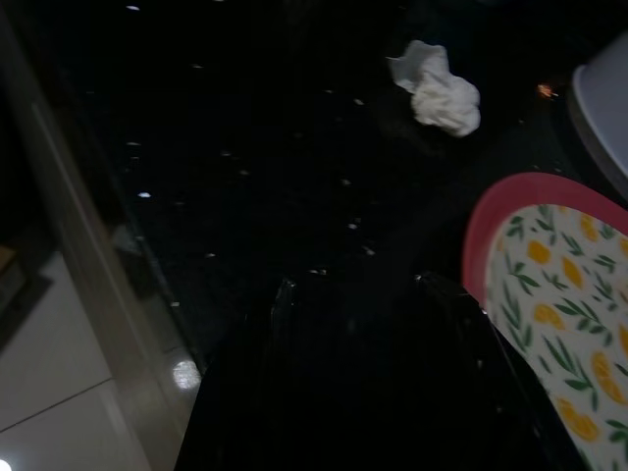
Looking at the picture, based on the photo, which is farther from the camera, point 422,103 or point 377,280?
point 422,103

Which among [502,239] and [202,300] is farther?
[502,239]

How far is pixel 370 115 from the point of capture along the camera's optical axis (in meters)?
0.223

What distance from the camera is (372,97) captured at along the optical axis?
0.763ft

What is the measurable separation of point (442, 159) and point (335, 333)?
131 millimetres

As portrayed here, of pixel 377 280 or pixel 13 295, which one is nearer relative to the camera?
pixel 377 280

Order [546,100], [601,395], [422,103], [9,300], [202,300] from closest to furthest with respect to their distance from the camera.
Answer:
[202,300] < [601,395] < [422,103] < [546,100] < [9,300]

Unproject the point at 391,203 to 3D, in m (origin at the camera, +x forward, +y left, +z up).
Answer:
(0.192, -0.035, 0.013)

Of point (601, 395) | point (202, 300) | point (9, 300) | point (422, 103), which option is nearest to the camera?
point (202, 300)

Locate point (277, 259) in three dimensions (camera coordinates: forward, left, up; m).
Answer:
(0.151, 0.015, -0.011)

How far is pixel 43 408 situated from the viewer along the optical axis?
75.5 cm

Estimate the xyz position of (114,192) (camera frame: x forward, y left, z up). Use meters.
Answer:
(0.136, 0.069, 0.013)

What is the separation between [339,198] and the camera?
0.590 feet

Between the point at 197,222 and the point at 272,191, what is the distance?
0.035 meters

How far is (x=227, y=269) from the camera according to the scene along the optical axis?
0.142 meters

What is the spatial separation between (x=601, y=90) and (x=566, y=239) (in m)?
0.183

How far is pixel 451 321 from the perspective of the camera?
83 mm

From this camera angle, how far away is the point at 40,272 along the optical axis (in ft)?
2.858

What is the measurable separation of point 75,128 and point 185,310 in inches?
3.27

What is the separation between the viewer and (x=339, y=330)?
0.477ft

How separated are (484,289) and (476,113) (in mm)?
121

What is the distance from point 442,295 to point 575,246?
17.3 cm

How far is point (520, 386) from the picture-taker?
70 millimetres
